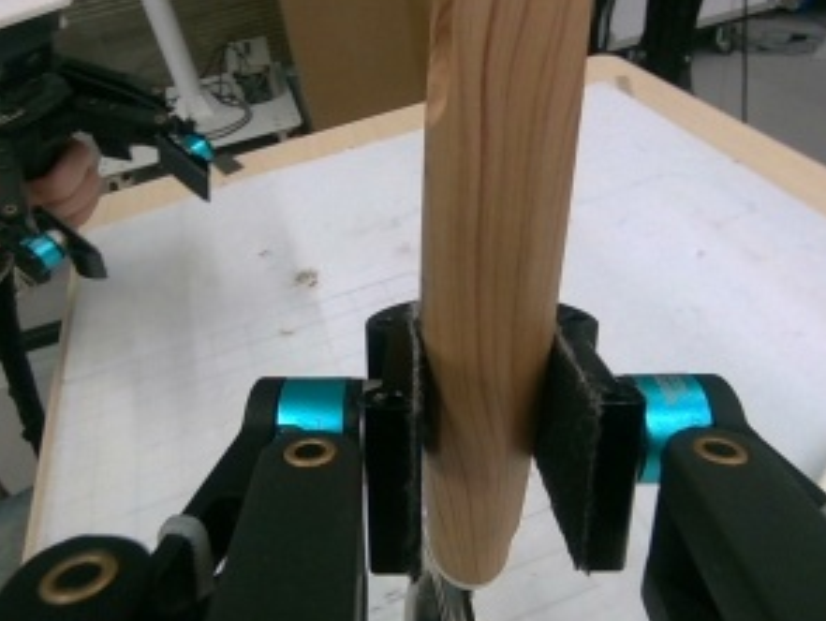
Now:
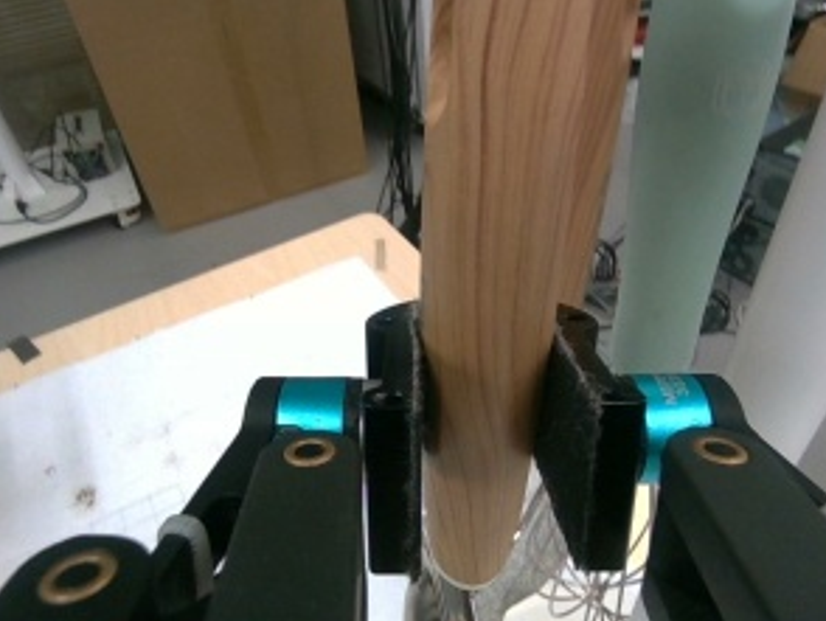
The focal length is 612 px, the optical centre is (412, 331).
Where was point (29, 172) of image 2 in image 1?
[200, 94]
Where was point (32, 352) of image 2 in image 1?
[234, 166]
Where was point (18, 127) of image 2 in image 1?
[191, 55]
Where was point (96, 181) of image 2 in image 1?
[261, 104]
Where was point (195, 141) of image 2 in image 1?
[362, 60]
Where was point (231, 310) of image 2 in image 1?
hidden
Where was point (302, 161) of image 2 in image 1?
hidden
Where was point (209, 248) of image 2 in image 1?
hidden
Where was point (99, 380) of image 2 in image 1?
[312, 181]
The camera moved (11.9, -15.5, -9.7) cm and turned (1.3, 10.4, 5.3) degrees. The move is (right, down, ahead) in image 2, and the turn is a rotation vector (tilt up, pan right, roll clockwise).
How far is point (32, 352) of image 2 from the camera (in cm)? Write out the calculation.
In image 1: (234, 166)
Lens distortion: small
Corrected for the turn = (234, 166) rotated by (-1.3, -10.4, -5.3) degrees = (91, 193)
Shift in y = 193 - 352 = -159 px
Pixels from centre = 193 - 331 = -138 px
Depth = (focal length × move down - pixels from centre × move ahead) / shift = (612 × (-15.5) - (-138) × (-9.7)) / (-159) = (-9486 - 1338.6) / (-159) = -10824.6 / (-159) = 68.1 cm
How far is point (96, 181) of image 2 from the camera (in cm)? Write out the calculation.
In image 1: (261, 104)
Lens distortion: small
Corrected for the turn = (261, 104) rotated by (-1.3, -10.4, -5.3) degrees = (117, 126)
Shift in y = 126 - 181 = -55 px
Pixels from centre = 126 - 331 = -205 px
Depth = (focal length × move down - pixels from centre × move ahead) / shift = (612 × (-15.5) - (-205) × (-9.7)) / (-55) = (-9486 - 1988.5) / (-55) = -11474.5 / (-55) = 208.6 cm
